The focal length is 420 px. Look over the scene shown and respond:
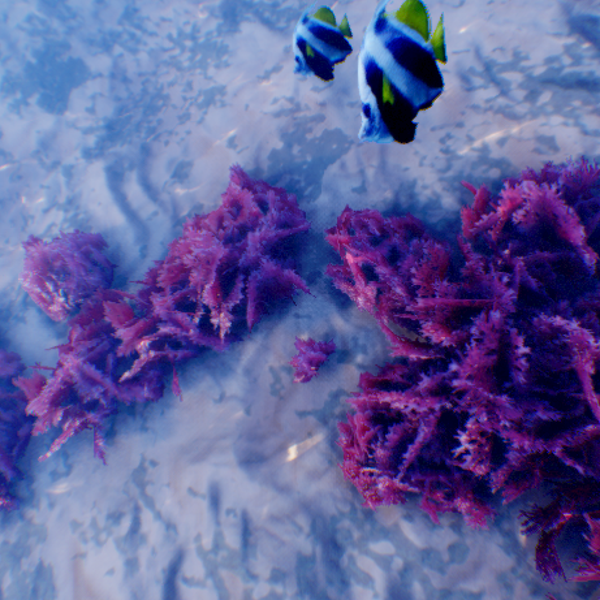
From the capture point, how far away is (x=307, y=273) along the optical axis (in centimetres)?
421

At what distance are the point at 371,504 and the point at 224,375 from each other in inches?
73.9

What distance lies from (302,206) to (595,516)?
143 inches

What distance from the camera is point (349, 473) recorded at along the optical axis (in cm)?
315

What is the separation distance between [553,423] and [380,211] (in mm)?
2429

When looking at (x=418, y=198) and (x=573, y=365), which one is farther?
(x=418, y=198)

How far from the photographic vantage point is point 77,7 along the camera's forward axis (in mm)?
7542

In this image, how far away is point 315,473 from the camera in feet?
11.2

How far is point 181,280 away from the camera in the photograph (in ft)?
15.4

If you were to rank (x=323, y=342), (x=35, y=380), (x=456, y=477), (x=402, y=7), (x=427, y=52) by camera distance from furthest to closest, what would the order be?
(x=35, y=380)
(x=323, y=342)
(x=456, y=477)
(x=427, y=52)
(x=402, y=7)

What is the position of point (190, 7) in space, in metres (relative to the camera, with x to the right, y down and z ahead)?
(-1.86, -5.08, 7.21)

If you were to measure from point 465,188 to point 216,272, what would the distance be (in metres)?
2.55

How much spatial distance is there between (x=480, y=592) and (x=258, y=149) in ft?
16.2

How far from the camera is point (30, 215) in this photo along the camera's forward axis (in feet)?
22.3

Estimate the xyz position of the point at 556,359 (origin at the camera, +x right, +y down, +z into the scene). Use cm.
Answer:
(168, 39, 261)

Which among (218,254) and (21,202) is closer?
(218,254)

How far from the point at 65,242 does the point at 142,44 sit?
13.8 feet

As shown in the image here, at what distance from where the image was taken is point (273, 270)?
12.8 ft

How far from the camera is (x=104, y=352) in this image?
473 cm

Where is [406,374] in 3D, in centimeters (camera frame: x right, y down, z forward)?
(82, 56, 314)

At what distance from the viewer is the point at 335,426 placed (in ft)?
11.4

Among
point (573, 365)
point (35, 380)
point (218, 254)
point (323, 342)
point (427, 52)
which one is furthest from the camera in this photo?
point (35, 380)

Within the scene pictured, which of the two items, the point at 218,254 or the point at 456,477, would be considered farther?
the point at 218,254
